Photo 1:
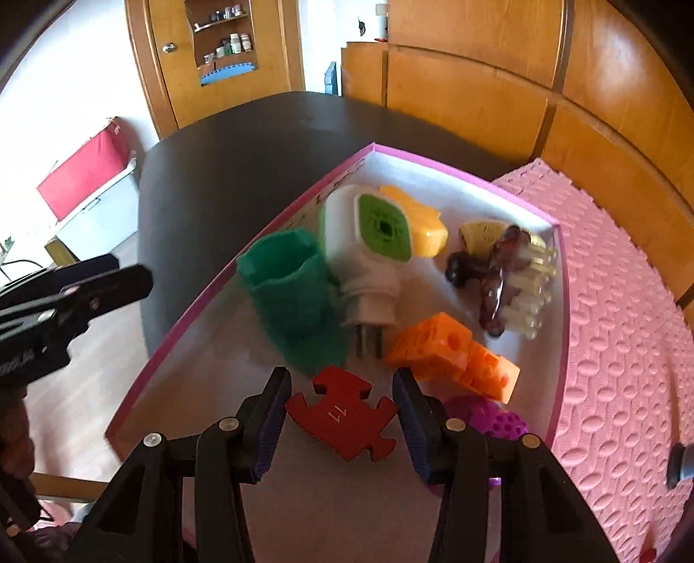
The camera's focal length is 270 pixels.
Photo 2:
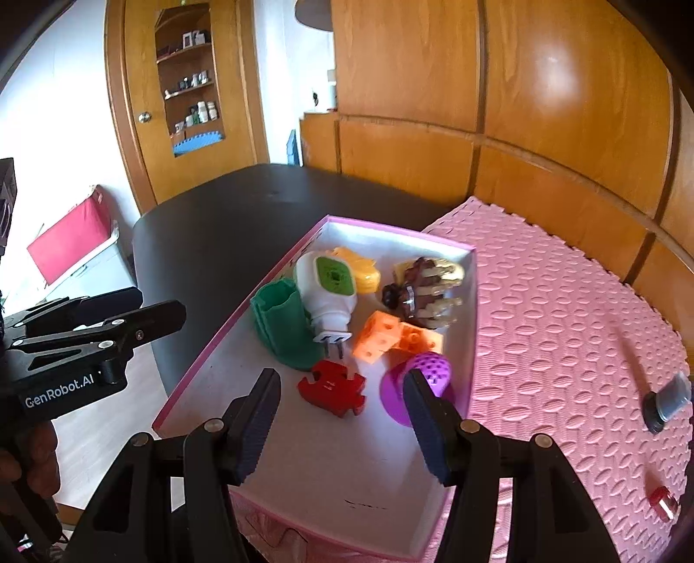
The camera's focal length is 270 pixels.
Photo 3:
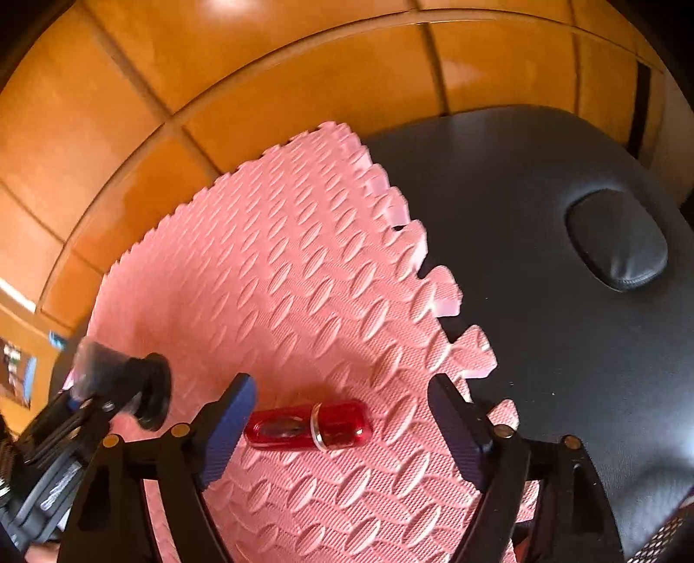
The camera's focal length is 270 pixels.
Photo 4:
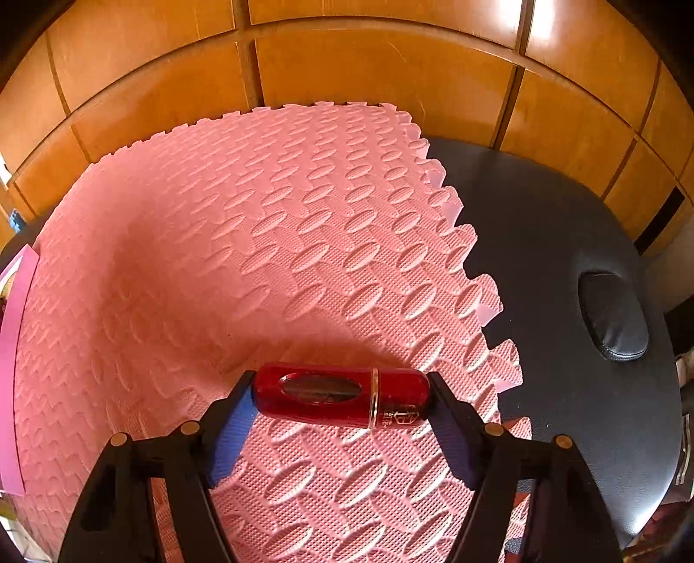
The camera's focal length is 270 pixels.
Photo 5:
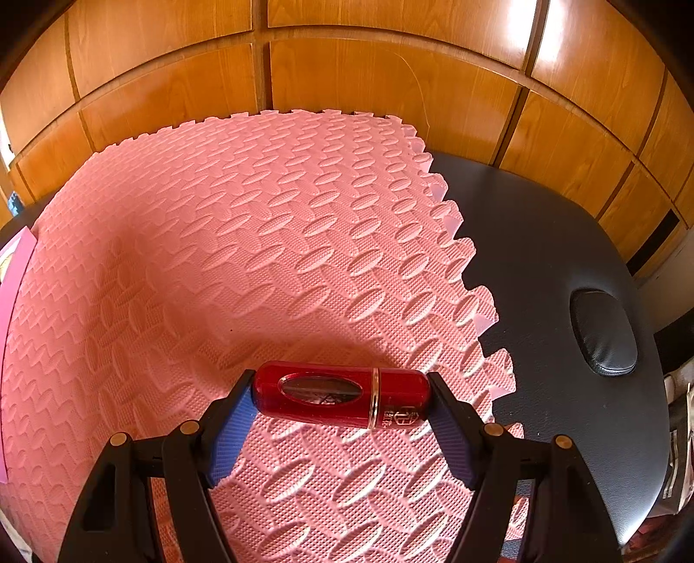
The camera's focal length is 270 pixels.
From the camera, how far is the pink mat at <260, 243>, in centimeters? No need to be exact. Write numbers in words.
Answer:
seventeen centimetres
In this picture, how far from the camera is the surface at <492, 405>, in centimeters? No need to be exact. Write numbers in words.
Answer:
thirteen centimetres
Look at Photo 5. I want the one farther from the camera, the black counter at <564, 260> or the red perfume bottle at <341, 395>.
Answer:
the black counter
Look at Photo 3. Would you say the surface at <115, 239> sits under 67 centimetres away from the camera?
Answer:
yes
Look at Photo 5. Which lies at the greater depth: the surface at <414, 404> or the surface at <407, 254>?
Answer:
the surface at <407, 254>
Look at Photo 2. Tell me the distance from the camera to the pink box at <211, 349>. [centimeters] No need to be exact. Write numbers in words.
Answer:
nineteen centimetres
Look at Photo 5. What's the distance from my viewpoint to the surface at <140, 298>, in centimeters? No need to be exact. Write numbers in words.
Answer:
fourteen centimetres
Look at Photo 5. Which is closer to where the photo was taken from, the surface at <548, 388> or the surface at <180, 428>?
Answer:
the surface at <180, 428>
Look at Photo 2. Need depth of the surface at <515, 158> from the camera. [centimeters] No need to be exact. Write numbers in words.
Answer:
thirty-five centimetres
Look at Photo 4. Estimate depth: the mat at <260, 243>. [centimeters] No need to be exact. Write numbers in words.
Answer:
seventeen centimetres
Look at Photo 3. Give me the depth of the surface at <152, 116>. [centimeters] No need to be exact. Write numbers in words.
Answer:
twenty-four centimetres
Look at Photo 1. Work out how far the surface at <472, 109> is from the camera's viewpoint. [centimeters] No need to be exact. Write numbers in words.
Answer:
thirty-six centimetres
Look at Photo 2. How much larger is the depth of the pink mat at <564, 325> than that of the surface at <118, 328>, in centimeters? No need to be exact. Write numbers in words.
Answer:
fourteen centimetres
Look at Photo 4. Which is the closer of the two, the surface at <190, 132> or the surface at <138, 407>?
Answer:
the surface at <138, 407>
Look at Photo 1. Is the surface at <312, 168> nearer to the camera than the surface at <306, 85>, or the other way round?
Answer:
the surface at <312, 168>
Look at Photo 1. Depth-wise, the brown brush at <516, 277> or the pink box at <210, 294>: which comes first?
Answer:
the brown brush
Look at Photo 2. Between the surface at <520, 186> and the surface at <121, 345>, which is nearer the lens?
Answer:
the surface at <121, 345>
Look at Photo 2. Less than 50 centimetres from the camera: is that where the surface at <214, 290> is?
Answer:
yes
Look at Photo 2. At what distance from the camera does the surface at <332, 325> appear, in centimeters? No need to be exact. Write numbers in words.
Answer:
twenty-one centimetres
